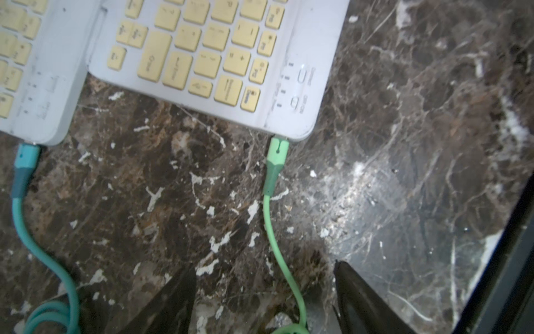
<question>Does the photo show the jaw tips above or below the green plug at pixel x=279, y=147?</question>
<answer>Below.</answer>
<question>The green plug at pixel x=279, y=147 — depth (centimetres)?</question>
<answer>10.7 cm.</answer>
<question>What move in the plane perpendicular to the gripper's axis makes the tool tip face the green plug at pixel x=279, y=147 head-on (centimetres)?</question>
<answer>Right by 0.8 cm, up by 4.8 cm.</answer>
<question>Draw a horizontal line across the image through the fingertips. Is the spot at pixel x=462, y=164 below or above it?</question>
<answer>Above.</answer>
